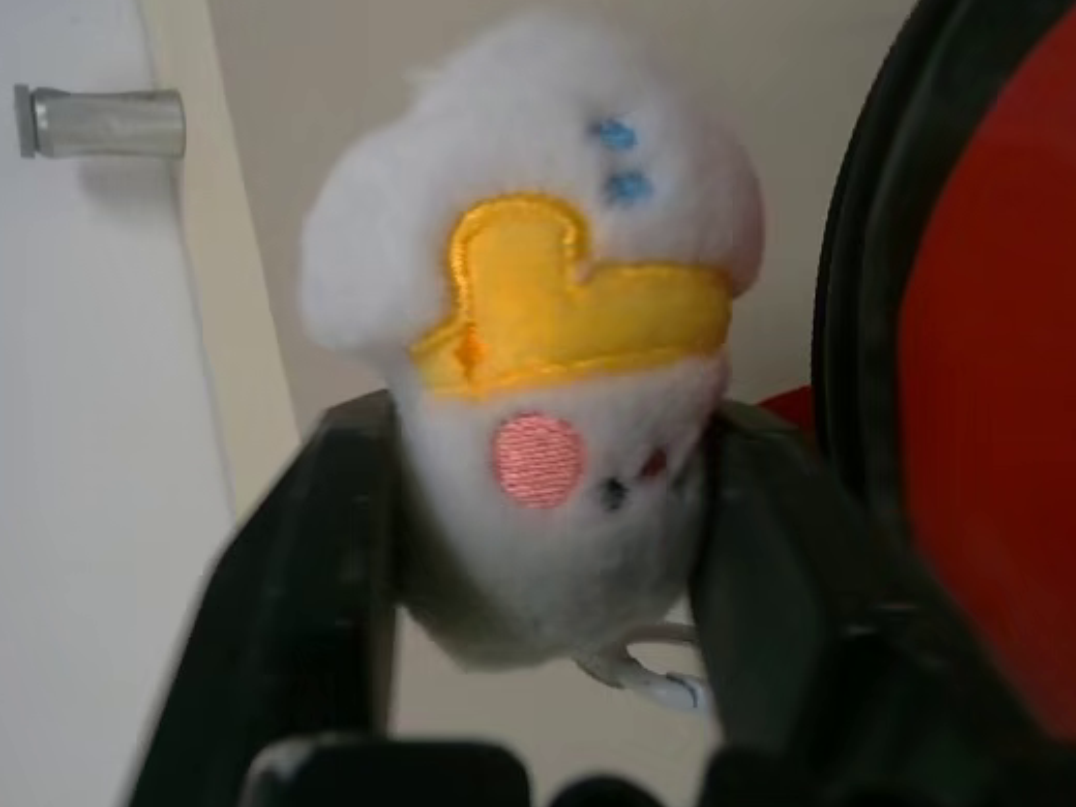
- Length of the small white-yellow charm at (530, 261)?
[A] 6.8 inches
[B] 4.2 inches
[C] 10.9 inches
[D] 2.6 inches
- D
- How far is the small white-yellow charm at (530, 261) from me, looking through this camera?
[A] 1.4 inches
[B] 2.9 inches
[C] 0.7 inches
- B
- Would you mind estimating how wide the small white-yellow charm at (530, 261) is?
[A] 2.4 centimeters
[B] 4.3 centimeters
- B
